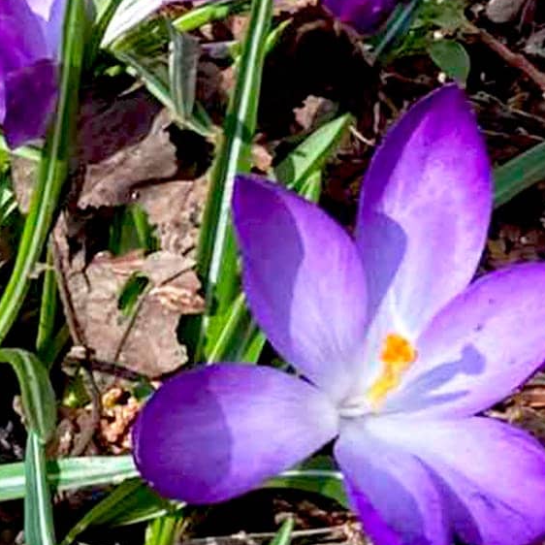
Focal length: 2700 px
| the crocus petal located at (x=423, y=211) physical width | 1.9 cm |
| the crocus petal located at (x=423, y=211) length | 3.7 cm |
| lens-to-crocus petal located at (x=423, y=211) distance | 39.5 cm |
